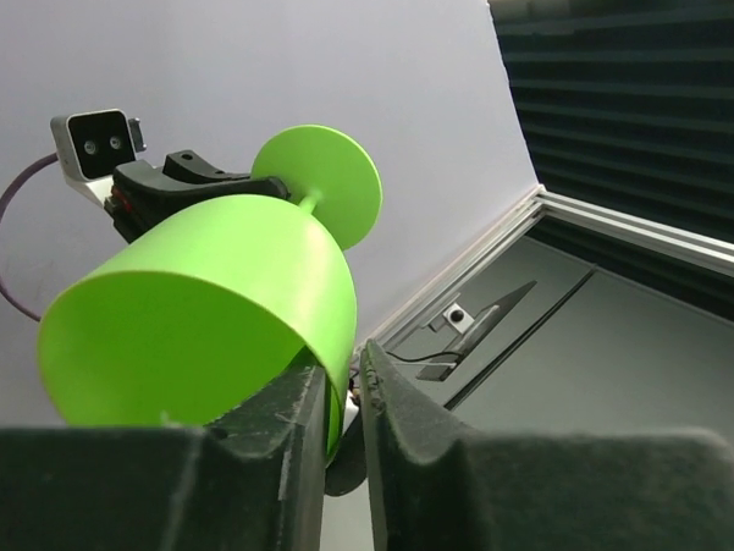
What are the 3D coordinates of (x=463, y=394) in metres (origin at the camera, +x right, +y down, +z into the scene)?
(0.585, 0.723, 2.929)

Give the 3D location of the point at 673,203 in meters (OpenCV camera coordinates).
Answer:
(1.525, -0.358, 2.427)

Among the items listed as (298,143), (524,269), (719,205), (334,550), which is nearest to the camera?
(298,143)

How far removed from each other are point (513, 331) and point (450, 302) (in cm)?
236.9

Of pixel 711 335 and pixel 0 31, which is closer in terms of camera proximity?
pixel 0 31

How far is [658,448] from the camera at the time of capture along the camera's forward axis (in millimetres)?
34

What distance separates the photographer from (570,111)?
2.571 metres

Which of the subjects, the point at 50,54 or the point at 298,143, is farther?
the point at 50,54

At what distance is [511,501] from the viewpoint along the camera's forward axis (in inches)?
1.21

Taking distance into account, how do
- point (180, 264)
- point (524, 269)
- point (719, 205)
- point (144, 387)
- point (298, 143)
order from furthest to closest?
point (524, 269), point (719, 205), point (298, 143), point (144, 387), point (180, 264)

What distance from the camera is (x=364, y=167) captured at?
25.8 centimetres

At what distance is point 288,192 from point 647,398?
278.7 cm

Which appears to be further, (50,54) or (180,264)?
(50,54)

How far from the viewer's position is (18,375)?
635 millimetres

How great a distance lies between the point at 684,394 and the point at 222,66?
2.725 meters

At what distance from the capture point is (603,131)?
248.2cm

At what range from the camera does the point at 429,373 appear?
790 mm

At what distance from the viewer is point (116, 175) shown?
290 millimetres

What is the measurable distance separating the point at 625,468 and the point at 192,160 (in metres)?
0.336

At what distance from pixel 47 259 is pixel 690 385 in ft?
9.363

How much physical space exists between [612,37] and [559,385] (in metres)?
1.777

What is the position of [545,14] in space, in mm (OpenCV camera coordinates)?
(841, -1236, 2300)

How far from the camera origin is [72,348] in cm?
12.9
